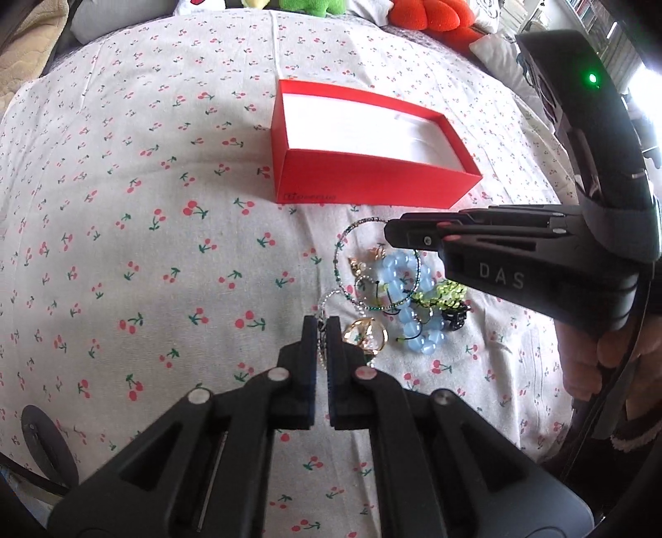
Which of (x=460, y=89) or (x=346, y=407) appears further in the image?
(x=460, y=89)

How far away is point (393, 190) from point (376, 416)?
170 millimetres

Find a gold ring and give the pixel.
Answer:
(366, 336)

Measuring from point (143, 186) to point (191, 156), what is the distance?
0.047 m

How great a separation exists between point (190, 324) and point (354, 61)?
38.3 centimetres

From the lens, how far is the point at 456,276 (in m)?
0.088

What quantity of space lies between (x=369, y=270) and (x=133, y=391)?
0.603ft

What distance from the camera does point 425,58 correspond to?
0.361m

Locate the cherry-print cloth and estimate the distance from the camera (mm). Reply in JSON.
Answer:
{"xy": [144, 248], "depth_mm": 142}

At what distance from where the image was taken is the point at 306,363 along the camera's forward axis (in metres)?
0.082

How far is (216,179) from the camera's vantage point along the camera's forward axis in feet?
0.571

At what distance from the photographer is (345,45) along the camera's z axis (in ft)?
0.943

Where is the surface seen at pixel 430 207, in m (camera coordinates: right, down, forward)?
(0.106, -0.051, 0.226)

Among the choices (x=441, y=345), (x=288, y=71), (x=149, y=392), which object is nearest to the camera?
(x=149, y=392)

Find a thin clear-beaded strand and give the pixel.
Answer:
(327, 299)

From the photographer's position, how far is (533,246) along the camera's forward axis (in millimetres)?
68

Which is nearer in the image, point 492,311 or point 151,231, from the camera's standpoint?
point 151,231

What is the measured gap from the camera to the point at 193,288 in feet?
0.471

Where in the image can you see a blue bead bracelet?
[407,297]

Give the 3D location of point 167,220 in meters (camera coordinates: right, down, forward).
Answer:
(-0.106, -0.028, 0.152)

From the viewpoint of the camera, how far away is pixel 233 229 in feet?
0.535
